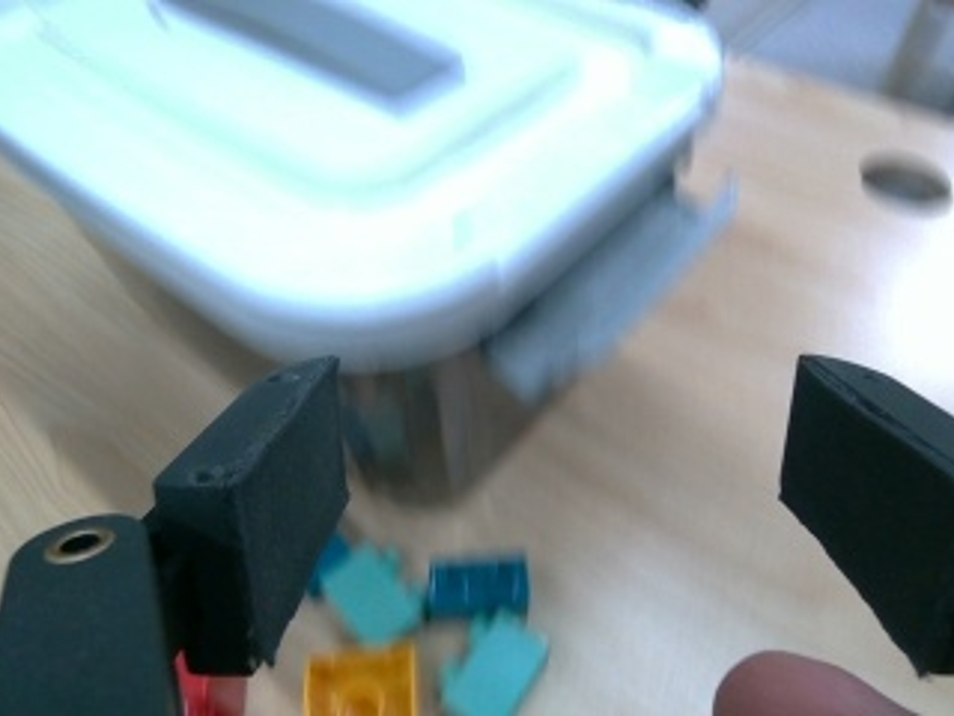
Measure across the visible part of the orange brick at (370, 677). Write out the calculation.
Real size ≈ 3.3 cm
Opposite edges: (305, 677), (418, 677)
Size in pixels = 418 - 305 = 113 px
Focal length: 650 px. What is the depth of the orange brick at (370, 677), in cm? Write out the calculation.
Depth = focal length * real size / size in pixels = 650 * 3.3 / 113 = 19.0 cm
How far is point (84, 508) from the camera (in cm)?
24.1
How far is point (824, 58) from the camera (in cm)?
177.5
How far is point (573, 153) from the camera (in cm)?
16.6
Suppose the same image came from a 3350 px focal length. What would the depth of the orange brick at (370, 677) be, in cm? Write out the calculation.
Depth = focal length * real size / size in pixels = 3350 * 3.3 / 113 = 97.8 cm
